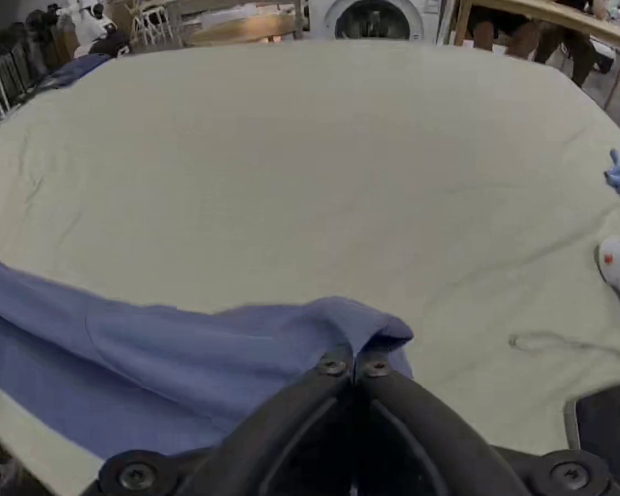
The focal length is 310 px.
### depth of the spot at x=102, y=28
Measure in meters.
2.525

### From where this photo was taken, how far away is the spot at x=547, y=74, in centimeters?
65.1

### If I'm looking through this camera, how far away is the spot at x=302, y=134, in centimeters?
46.4

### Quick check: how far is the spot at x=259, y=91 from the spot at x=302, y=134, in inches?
8.3

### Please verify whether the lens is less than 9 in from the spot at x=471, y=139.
nope

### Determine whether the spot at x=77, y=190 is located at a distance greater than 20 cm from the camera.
yep

